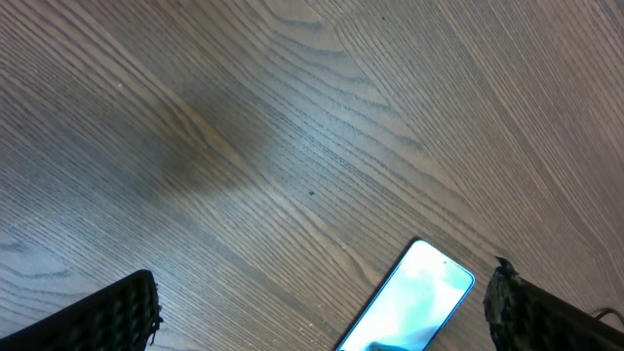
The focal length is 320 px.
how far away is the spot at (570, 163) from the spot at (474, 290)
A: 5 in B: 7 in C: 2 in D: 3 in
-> B
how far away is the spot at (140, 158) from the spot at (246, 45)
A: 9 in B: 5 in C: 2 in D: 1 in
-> B
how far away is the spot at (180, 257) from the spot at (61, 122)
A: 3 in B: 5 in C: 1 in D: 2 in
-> B
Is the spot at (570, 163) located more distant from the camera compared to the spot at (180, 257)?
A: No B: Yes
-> B
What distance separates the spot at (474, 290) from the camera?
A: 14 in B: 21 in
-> A
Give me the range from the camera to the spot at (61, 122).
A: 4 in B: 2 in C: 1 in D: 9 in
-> D
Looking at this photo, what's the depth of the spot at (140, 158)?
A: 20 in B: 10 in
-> B
